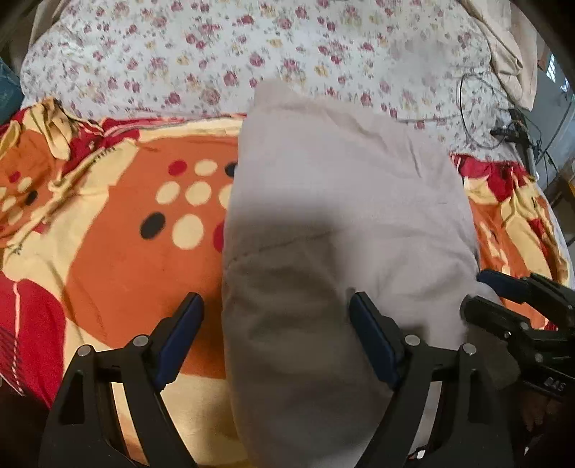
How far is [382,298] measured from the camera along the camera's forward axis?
11.7cm

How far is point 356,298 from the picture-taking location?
0.327 ft

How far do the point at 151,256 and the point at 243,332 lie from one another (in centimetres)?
11.8

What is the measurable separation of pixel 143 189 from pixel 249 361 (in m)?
0.212

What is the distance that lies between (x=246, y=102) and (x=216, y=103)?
55 mm

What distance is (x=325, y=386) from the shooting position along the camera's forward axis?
8.2cm

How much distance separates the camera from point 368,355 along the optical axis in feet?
0.259

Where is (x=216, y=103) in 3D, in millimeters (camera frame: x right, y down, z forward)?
(-112, -238, 333)

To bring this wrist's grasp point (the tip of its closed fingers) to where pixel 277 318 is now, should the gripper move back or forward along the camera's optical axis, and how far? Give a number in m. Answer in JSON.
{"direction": "back", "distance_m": 0.026}

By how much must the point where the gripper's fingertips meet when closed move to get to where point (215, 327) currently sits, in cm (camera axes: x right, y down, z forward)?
(-4.5, 3.0, 1.3)

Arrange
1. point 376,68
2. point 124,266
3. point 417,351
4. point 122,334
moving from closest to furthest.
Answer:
1. point 417,351
2. point 122,334
3. point 124,266
4. point 376,68

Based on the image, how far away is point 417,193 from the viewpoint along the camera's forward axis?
158 mm

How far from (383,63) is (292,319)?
494mm

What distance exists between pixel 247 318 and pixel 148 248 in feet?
0.404

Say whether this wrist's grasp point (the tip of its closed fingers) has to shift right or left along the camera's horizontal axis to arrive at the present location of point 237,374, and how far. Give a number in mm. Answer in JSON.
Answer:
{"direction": "left", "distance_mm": 20}

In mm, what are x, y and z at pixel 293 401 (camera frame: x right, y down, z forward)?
(6, 73, 79)

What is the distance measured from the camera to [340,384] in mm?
82

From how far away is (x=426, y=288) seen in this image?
120 millimetres

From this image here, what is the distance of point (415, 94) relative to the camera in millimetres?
326

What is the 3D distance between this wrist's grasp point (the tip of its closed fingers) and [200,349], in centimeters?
6.9

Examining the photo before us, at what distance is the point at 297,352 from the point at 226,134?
0.323 m

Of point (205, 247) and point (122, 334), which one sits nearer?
point (122, 334)

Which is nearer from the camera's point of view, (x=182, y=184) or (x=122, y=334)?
(x=122, y=334)

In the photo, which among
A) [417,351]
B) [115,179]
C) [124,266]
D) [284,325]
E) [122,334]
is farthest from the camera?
[115,179]

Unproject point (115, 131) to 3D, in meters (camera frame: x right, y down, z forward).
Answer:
(-0.322, -0.207, 0.312)

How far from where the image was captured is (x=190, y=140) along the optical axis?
28.9cm
